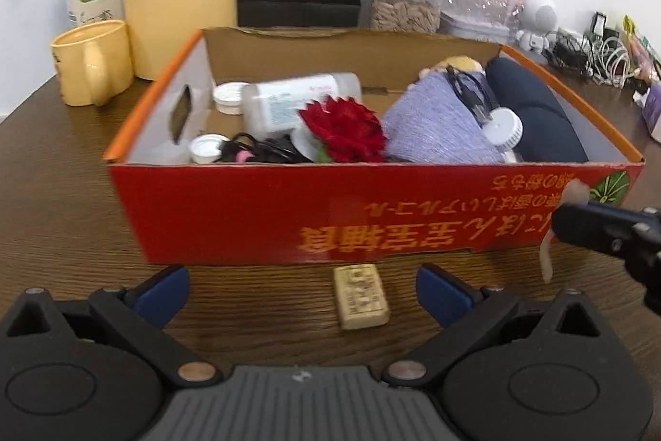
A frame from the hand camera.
the small tan block at (361,295) width, estimated (inches) ... 1
farthest of the red fabric flower at (344,131) and the yellow mug at (89,63) ... yellow mug
closer to camera (the small tan block at (361,295) vs the purple cloth at (430,131)) ... small tan block
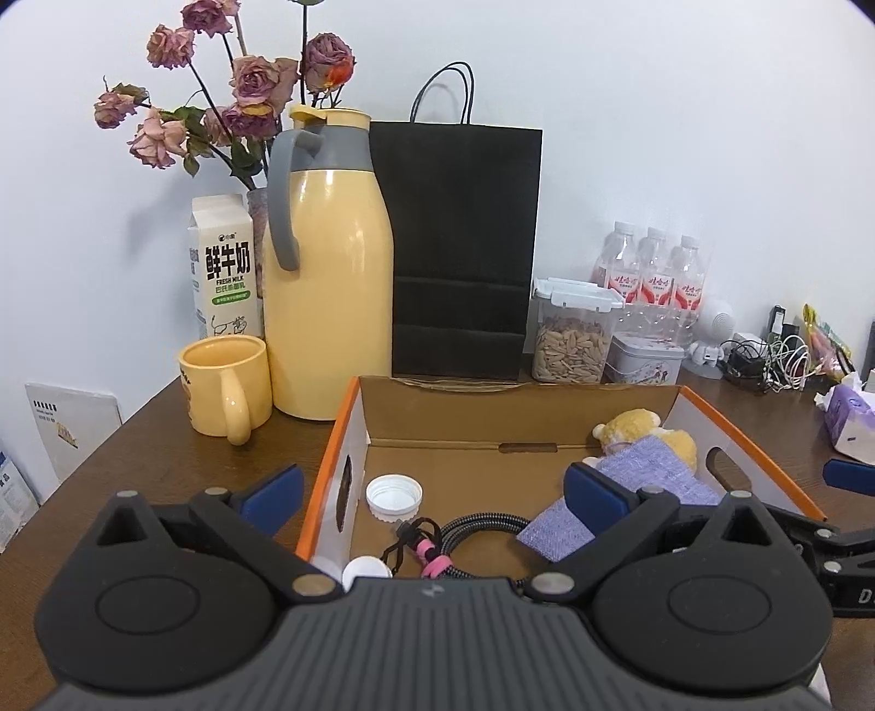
farthest of the yellow mug at (226,386) and the milk carton at (226,274) ... milk carton
closer to camera (the yellow thermos at (328,296) vs the black paper bag at (462,252)) ... yellow thermos
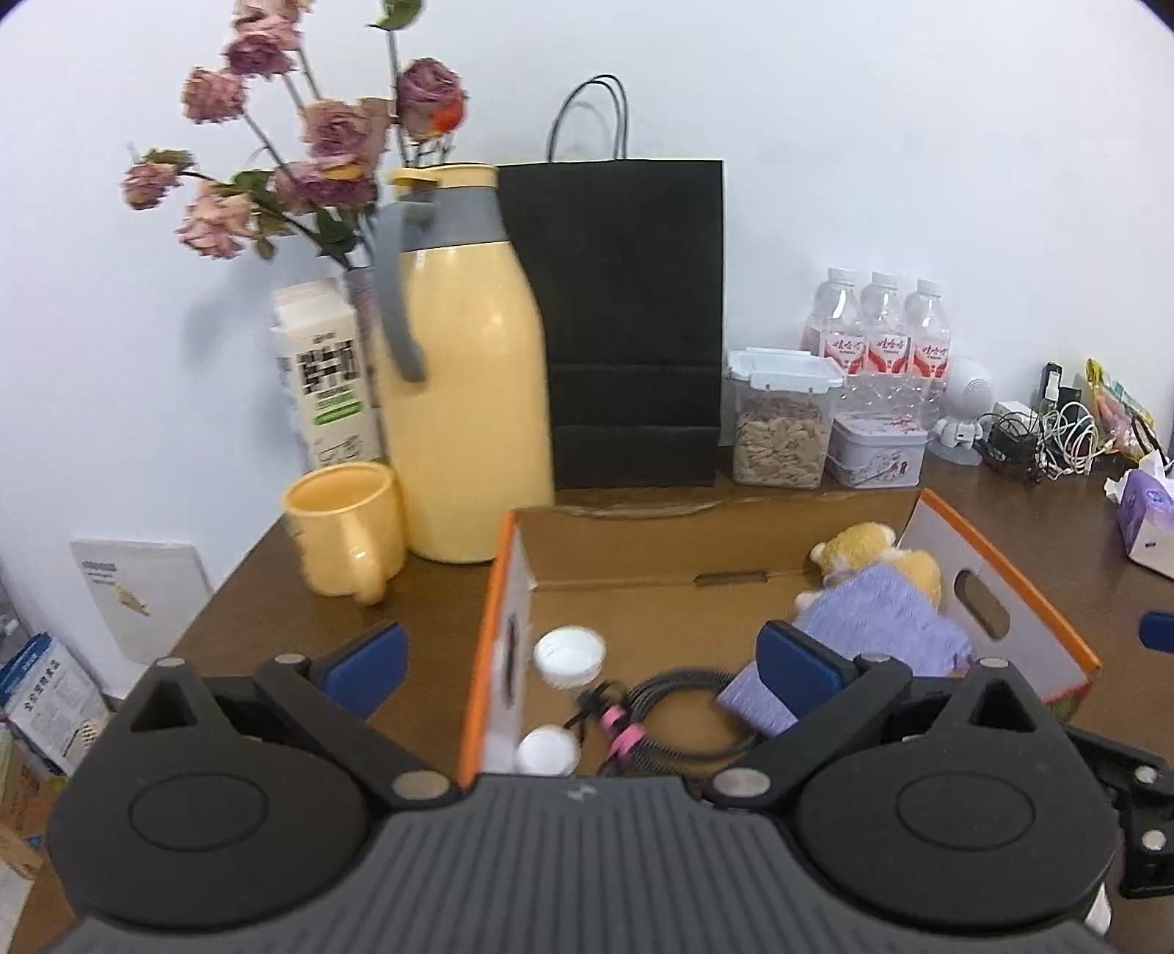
farthest of the yellow thermos jug at (469,382) and the snack jar at (781,418) ... snack jar
closer to camera (the open cardboard box at (660,543) vs the tin at (877,452)) ... open cardboard box
